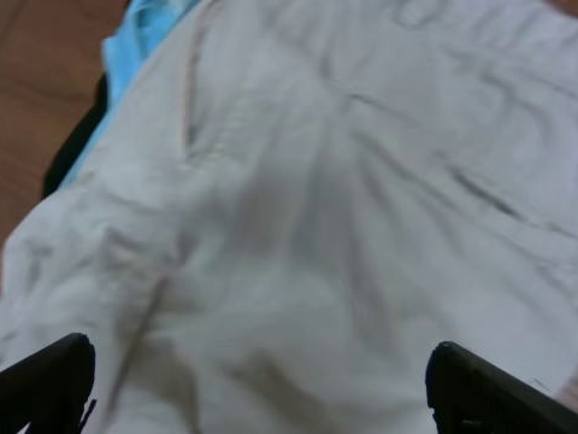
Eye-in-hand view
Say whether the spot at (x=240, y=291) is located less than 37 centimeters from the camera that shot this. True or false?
true
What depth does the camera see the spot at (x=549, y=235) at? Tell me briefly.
Somewhere near 20.3 centimeters.
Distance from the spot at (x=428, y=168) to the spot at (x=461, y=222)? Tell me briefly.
About 3.0 centimeters apart.
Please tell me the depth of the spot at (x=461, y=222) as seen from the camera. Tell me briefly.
It's roughly 18.9 centimeters from the lens.
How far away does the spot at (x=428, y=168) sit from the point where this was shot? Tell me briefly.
Roughly 19.1 centimeters.
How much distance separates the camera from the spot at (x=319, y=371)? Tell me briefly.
That's 18.2 centimeters.
